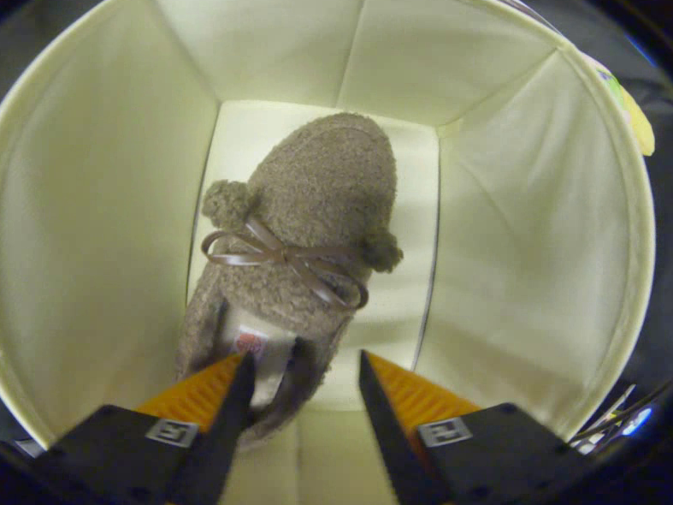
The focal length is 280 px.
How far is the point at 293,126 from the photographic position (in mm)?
194

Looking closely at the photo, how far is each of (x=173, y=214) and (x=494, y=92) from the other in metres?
0.229

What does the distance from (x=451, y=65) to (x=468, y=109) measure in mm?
59

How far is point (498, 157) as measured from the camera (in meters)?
0.143

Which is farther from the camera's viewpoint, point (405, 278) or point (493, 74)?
point (405, 278)

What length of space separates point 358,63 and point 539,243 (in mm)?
150

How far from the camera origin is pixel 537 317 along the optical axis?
10.9 cm

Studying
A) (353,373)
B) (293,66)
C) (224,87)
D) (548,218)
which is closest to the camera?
(548,218)

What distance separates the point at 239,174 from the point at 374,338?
0.571 ft

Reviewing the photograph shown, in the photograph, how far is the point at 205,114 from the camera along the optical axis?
6.52 inches

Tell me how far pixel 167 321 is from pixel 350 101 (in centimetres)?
22.3

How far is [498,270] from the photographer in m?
0.143

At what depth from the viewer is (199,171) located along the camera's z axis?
18.1 centimetres

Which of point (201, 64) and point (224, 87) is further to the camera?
point (224, 87)

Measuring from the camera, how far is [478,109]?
0.155 m

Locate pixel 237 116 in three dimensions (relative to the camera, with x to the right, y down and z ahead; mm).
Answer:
(-77, -124, 188)

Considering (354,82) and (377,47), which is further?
(354,82)

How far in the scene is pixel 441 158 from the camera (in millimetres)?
210

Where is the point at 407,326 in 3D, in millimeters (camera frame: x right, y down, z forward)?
(56, 66, 207)

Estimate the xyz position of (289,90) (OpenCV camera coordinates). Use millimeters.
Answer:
(-31, -134, 168)

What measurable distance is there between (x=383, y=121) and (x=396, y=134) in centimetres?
1.7

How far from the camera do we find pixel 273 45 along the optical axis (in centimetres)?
11.1

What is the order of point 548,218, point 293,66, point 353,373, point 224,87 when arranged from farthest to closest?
point 353,373
point 224,87
point 293,66
point 548,218
